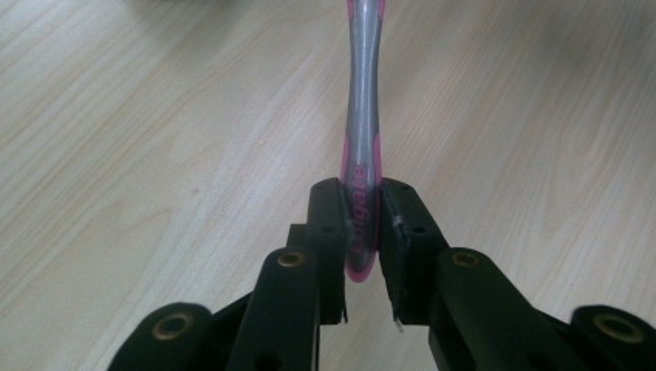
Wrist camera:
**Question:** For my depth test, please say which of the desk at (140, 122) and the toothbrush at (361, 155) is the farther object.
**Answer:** Ranking the desk at (140, 122) and the toothbrush at (361, 155) by depth, the farther comes out as the desk.

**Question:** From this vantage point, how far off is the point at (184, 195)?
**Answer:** The estimated depth of the point at (184, 195) from the camera is 16.0cm.

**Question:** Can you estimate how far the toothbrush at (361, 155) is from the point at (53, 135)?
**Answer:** A straight line from the point at (53, 135) to the toothbrush at (361, 155) would be 16.0cm long.

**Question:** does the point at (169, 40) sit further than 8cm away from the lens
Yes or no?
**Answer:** Yes.

